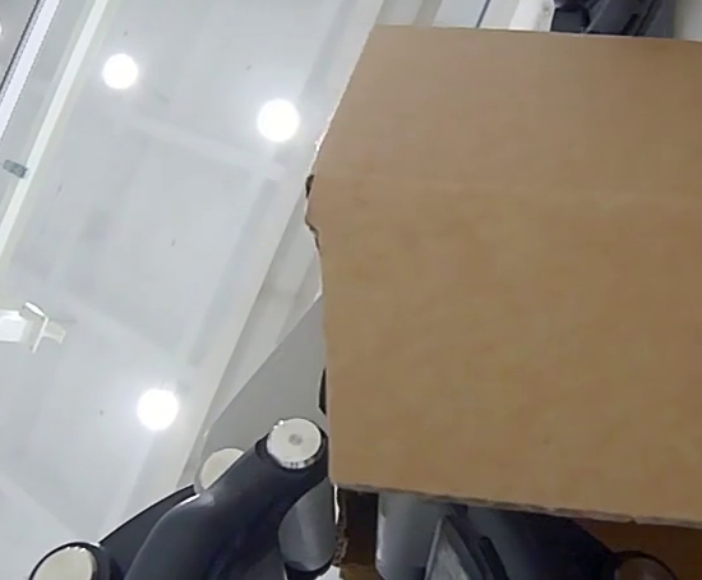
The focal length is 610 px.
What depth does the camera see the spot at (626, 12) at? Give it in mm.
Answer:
About 127 mm.
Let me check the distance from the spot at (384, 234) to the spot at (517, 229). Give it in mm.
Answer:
About 16 mm.
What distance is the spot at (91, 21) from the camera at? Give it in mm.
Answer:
About 3333 mm.
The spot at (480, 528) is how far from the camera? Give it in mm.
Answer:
About 77 mm.
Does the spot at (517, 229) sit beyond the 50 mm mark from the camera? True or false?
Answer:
True.
